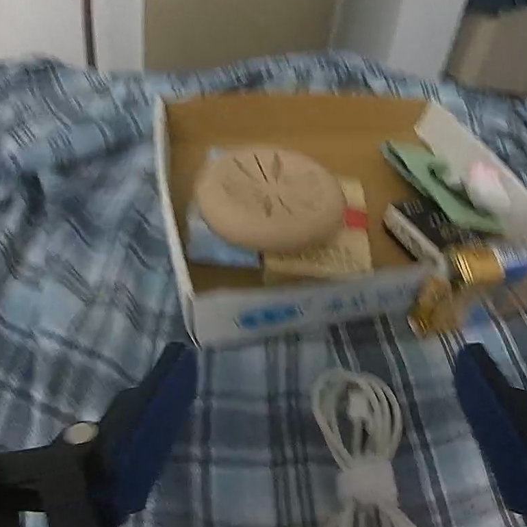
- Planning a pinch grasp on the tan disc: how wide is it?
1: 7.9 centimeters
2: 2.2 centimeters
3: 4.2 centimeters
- 1
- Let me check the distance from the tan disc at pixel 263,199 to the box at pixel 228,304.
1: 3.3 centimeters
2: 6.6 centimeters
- 2
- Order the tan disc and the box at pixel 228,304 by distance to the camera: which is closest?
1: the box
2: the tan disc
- 1
